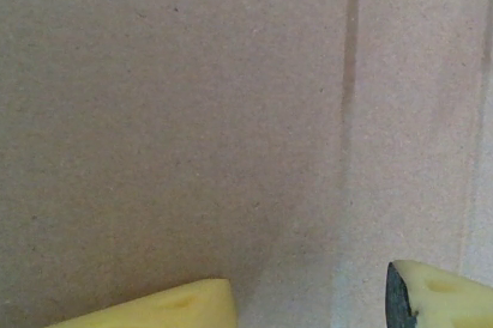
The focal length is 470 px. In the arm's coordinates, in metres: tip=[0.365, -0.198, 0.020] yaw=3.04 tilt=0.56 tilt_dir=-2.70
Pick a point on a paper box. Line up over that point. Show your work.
Paper box: at (139, 40)
Spot straight below the gripper: (291, 271)
Gap right in the image ≈ -0.026 m
Gap up in the image ≈ 0.049 m
Image right, in the arm's axes = (cos(yaw), sin(yaw)) = (cos(3.04), sin(3.04)) = (-0.995, 0.101)
Image up, in the arm's axes = (-sin(yaw), cos(yaw)) = (-0.101, -0.995)
Move = gap right * image right + gap up * image up = -0.026 * (-0.995, 0.101) + 0.049 * (-0.101, -0.995) = (0.021, -0.051) m
Goal = tip + move = (0.365, -0.198) + (0.021, -0.051) = (0.386, -0.249) m
Length of the move = sqrt(0.021^2 + (-0.051)^2) = 0.055 m
Lined up already (within 0.02 m)? 0.055 >= 0.02, so no
